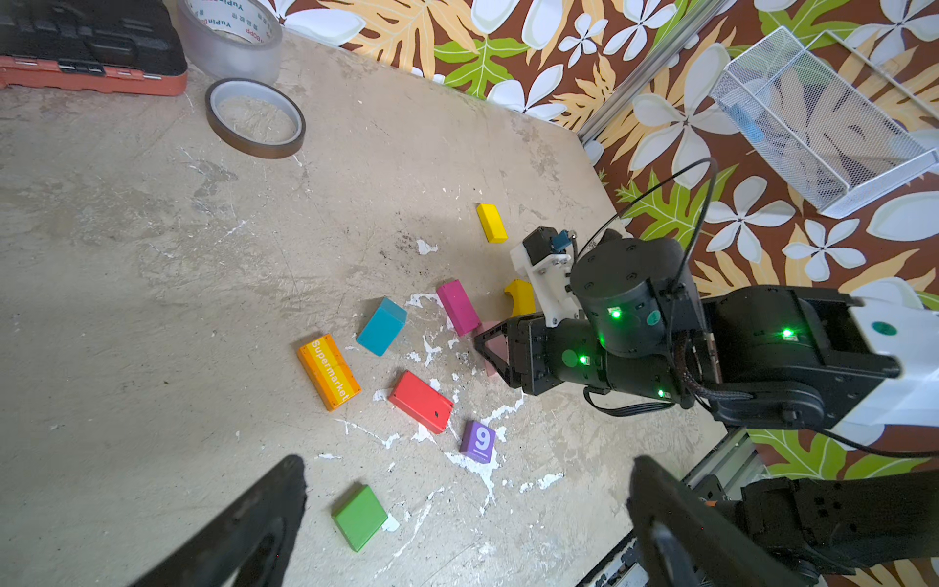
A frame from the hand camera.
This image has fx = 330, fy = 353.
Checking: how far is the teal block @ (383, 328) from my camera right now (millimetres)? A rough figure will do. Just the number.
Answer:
324
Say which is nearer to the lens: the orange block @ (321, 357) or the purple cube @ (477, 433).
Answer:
orange block
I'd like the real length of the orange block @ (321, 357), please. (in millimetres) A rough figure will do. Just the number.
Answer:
57
